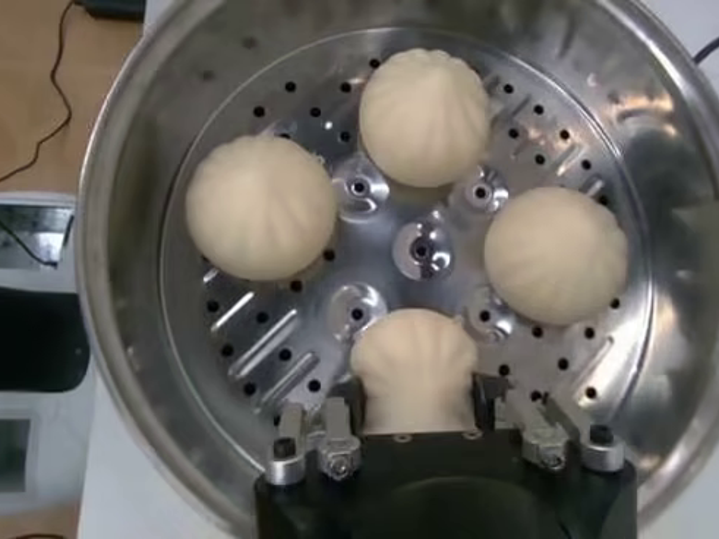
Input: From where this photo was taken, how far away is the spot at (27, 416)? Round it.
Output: 84 centimetres
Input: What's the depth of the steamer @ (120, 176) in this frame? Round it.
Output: 22 centimetres
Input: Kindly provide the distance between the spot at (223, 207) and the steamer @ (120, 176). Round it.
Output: 4 centimetres
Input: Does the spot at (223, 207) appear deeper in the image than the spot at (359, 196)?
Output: no
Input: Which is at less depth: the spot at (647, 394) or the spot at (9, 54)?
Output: the spot at (647, 394)
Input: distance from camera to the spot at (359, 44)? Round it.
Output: 30 centimetres
